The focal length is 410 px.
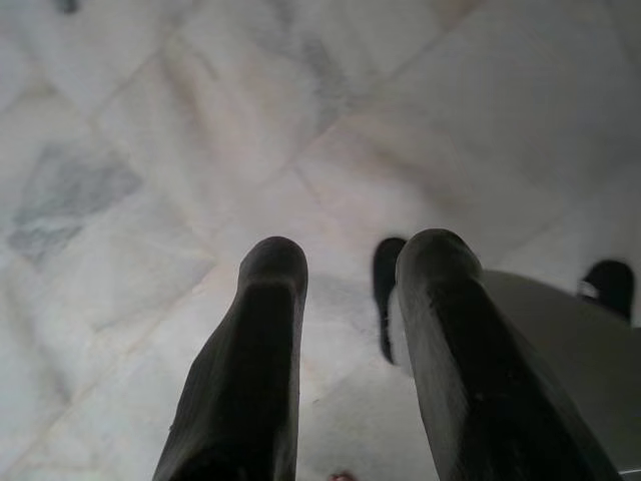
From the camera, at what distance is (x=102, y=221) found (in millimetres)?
642

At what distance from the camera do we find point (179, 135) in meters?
0.619

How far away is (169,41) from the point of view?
610 millimetres

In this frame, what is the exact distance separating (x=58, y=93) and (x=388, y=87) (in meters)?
0.506

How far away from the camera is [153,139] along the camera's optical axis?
0.624 metres

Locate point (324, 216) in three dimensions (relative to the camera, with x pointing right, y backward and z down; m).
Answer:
(-0.001, -0.609, -0.030)

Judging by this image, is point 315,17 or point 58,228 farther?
point 58,228

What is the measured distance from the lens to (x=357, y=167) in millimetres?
600

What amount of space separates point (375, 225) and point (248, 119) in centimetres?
24.4

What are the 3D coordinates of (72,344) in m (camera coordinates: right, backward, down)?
(-0.410, -0.661, 0.174)

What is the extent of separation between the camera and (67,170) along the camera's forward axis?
64.1cm

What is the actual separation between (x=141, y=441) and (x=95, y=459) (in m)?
0.088

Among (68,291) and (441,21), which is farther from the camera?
(68,291)

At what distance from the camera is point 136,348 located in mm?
650

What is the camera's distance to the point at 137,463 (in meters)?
0.664

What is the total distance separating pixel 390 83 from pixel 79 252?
1.792ft

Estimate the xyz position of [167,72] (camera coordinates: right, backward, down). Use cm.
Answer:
(-23.6, -61.4, -24.8)

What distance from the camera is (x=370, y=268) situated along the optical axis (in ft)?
1.996

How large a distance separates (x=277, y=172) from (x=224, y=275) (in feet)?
0.577

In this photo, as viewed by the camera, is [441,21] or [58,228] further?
[58,228]

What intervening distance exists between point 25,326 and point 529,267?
0.797 meters
